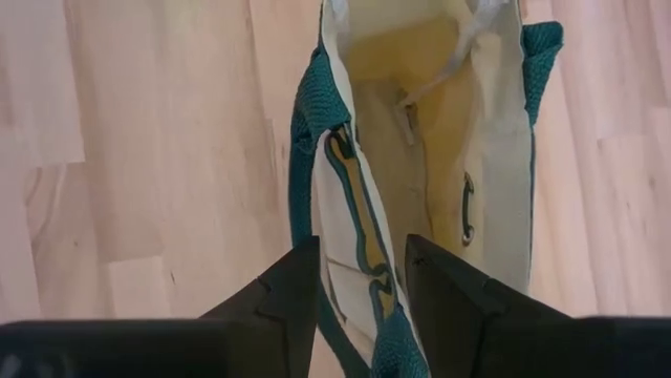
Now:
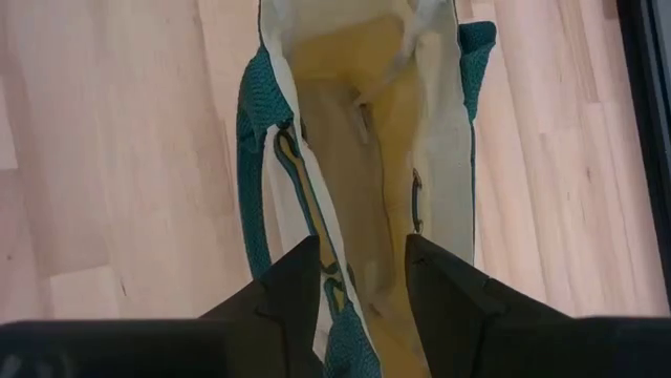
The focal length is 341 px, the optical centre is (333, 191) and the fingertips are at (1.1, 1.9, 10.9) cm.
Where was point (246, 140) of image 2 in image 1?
[300, 141]
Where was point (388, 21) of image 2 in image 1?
[442, 22]
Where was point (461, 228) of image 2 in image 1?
[517, 235]
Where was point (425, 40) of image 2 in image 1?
[482, 42]
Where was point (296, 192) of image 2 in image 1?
[345, 194]
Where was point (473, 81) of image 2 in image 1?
[536, 85]
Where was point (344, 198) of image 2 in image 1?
[392, 201]
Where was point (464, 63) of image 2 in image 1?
[528, 66]
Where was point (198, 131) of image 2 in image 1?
[246, 131]
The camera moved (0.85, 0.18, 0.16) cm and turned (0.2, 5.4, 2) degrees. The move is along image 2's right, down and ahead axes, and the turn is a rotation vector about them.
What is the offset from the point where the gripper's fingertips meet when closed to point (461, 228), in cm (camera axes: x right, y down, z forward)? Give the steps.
Same point in image 1: (517, 235)
Lens distortion: small
Corrected for the turn = (517, 235) rotated by (-0.2, -5.4, -2) degrees = (479, 229)
Shift in x = 479 - 461 = 18 px
Pixels from centre = 479 - 333 = 146 px
Depth = (focal length * move right - pixels from centre * move ahead) / shift = (341 * 0.85 - 146 * 0.16) / 18 = (289.85 - 23.36) / 18 = 266.49 / 18 = 14.8 cm
Right of the camera = (x - centre x) * depth / focal length = (461 - 333) * 14.8 / 341 = 5.6 cm
Down from the camera = (y - centre y) * depth / focal length = (228 - 191) * 14.8 / 341 = 1.6 cm
From the fingertips = (right, down, depth) - fingertips = (5.6, 1.6, 14.8) - (1.1, 1.9, 10.9) = (4.5, -0.3, 3.9) cm
Between the fingers? no
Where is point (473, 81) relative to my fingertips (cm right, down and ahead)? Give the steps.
Same point in image 1: (536, 85)
Lens distortion: small, but the point shifts too little to triangulate reliably
Depth ≈ 13.5 cm
Right of the camera = (x - centre x) * depth / focal length = (473 - 333) * 13.5 / 341 = 5.5 cm
Down from the camera = (y - centre y) * depth / focal length = (81 - 191) * 13.5 / 341 = -4.4 cm
From the fingertips = (right, down, depth) - fingertips = (5.5, -4.4, 13.5) - (1.1, 1.9, 10.9) = (4.4, -6.3, 2.6) cm
Between the fingers? no
